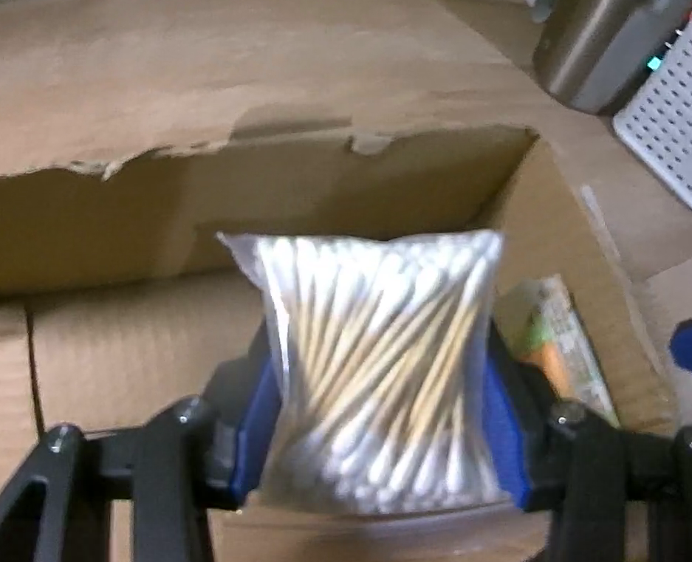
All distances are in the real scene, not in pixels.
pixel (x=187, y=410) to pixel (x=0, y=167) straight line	186 mm
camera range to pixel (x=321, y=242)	113 mm
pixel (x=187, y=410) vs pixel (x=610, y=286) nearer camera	pixel (x=187, y=410)
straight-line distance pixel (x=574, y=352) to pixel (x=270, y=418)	99 mm
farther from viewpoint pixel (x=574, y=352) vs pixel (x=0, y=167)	pixel (x=0, y=167)
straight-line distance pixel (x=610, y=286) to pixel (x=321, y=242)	99 mm
